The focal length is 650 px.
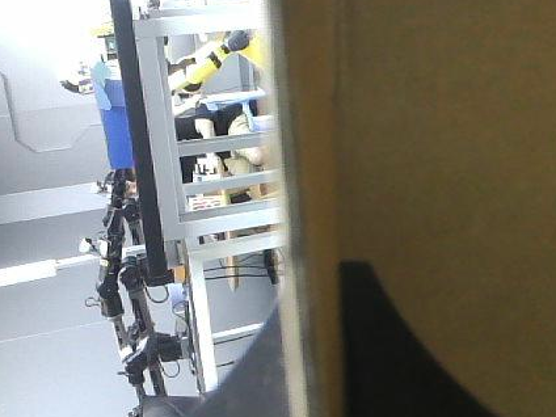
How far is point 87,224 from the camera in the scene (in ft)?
14.96

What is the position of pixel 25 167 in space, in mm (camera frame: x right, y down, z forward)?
(-1765, -302, 4731)

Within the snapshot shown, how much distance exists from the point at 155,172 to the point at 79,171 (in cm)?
343.3

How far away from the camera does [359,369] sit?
0.08 meters

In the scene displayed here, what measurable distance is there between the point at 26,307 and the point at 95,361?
2.047ft

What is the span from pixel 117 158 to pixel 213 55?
140.5 cm

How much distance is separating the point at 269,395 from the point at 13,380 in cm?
331.5

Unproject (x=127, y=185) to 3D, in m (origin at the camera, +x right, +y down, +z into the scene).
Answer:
(-0.457, -0.073, 2.033)

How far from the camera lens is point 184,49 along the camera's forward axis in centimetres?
332.7

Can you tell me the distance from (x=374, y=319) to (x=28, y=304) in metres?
3.74

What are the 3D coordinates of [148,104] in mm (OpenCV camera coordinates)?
(-303, -247, 1539)

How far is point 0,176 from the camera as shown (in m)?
4.71

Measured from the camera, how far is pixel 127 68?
1500mm

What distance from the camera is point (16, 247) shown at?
171.92 inches

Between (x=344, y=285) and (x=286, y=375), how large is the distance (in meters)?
0.03

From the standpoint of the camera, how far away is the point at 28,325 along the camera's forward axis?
11.216 ft

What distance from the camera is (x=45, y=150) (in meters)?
4.73

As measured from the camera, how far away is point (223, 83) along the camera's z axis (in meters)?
3.70
